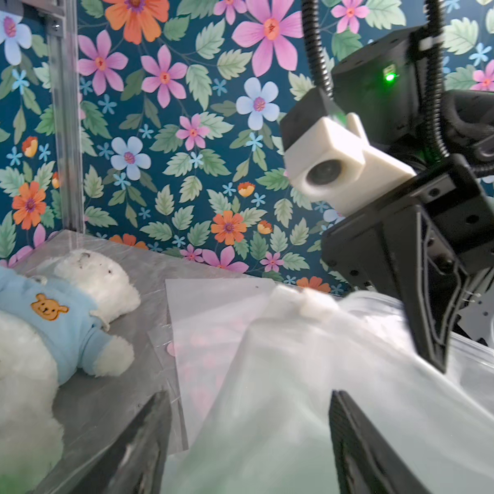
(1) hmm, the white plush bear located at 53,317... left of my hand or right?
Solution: left
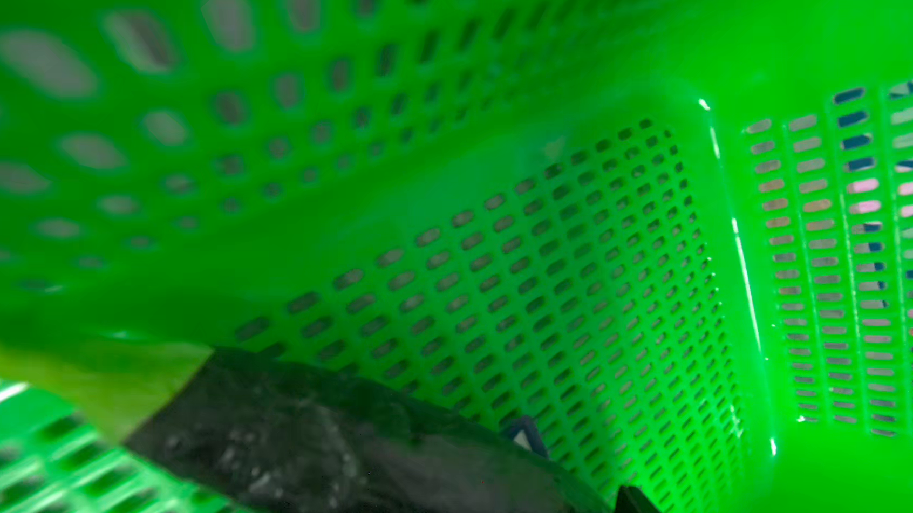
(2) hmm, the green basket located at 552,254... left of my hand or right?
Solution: right
